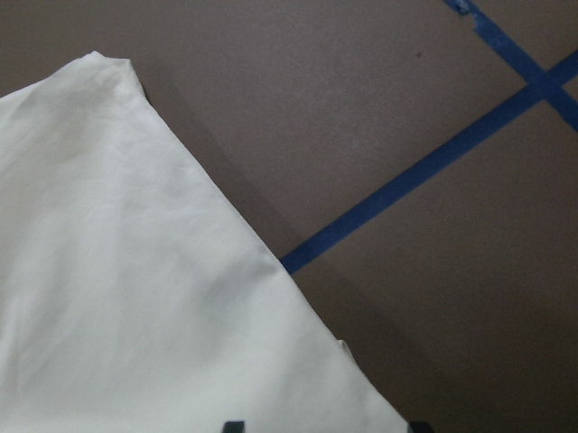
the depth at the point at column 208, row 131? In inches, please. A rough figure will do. 9
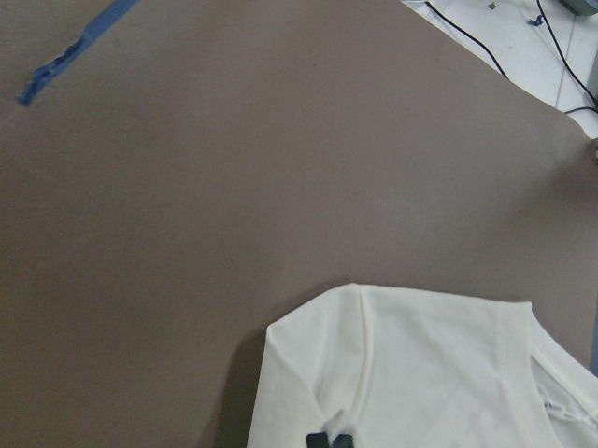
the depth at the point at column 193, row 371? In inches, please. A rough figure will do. 8
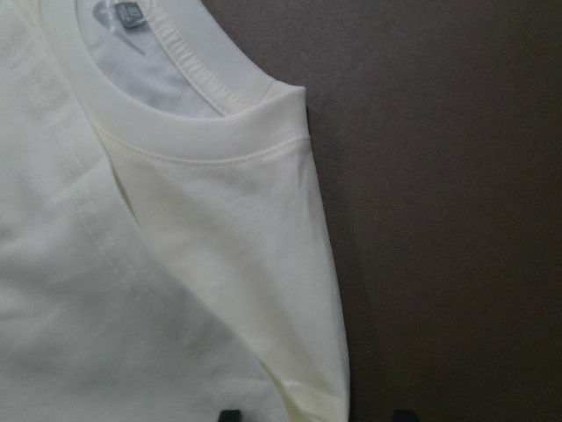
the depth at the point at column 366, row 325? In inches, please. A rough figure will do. 6
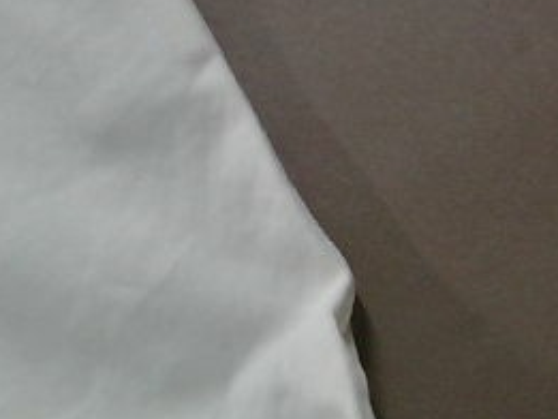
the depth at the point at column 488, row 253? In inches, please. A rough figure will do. 8
